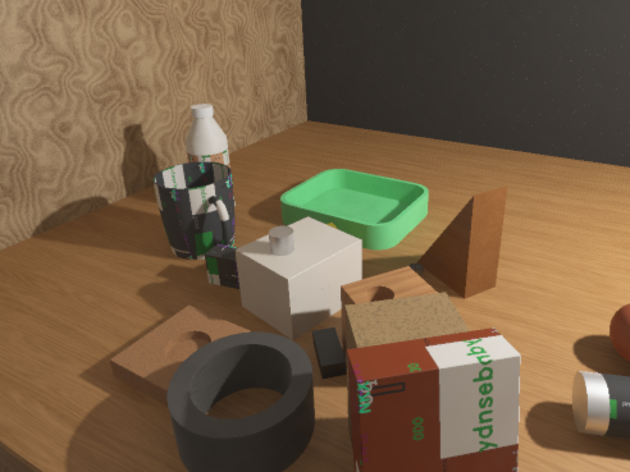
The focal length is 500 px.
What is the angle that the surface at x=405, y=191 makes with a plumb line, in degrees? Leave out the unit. 0
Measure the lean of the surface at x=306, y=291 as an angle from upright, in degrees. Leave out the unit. 0
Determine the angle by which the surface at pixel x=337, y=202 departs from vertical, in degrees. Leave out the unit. 90
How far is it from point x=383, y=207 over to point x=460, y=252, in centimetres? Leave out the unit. 24
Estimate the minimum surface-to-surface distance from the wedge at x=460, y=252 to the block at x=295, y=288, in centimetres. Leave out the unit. 9
